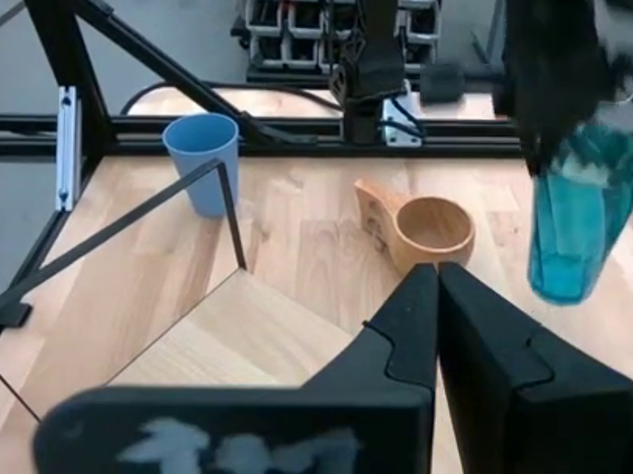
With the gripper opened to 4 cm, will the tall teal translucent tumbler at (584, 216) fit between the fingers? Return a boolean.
false
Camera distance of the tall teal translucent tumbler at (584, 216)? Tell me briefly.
Looks like 42.4 cm.
